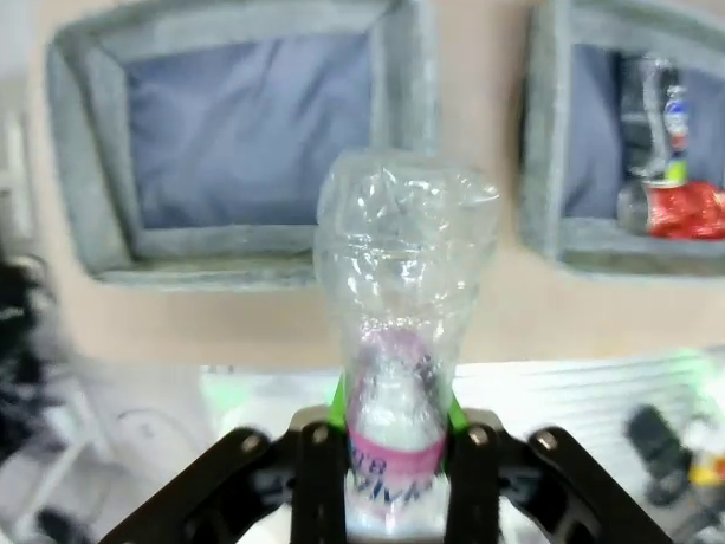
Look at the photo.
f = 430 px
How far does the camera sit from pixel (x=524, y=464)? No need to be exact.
about 10 cm
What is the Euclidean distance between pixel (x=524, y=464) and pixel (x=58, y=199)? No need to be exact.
about 35 cm
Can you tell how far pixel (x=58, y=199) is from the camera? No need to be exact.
about 28 cm
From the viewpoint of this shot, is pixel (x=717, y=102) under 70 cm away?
yes
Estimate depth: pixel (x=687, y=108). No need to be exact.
about 31 cm
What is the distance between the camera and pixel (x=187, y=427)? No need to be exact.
about 159 cm
